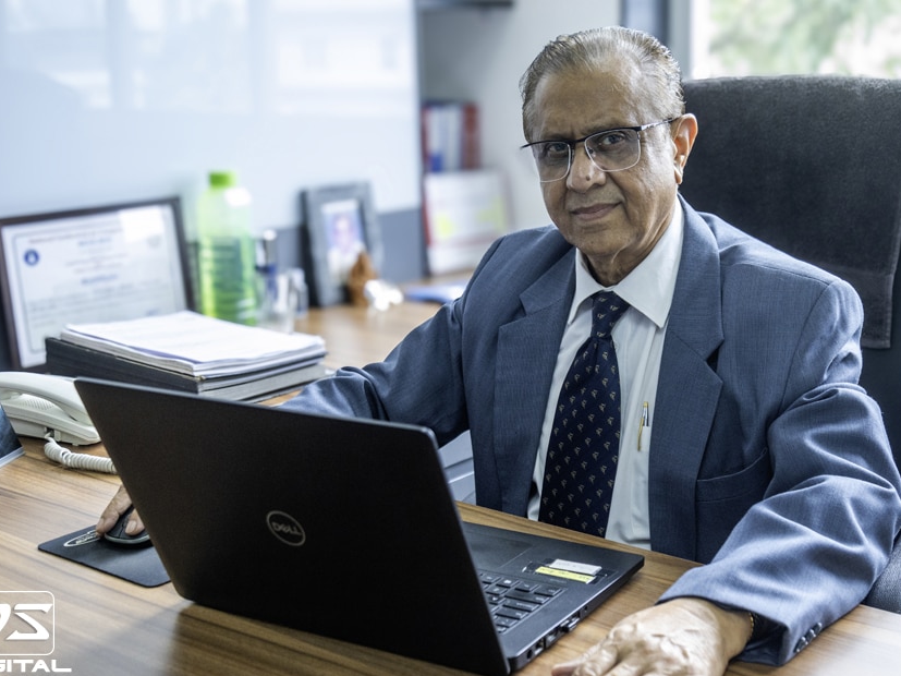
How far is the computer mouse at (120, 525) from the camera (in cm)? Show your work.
Opposite edges: (130, 507), (149, 544)
Real size ~ 4.8 cm
Size in the image = sqrt((149 - 130)**2 + (544 - 507)**2) = 42 px
Focal length ~ 1190 px
Distance from the camera = focal length * real size / size in the image = 1190 * 4.8 / 42 = 136.0 cm
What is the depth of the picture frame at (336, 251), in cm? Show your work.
Opposite edges: (331, 185), (346, 300)
Real size ~ 25.3 cm
Size in the image = sqrt((346 - 331)**2 + (300 - 185)**2) = 116 px
Distance from the camera = focal length * real size / size in the image = 1190 * 25.3 / 116 = 259.5 cm
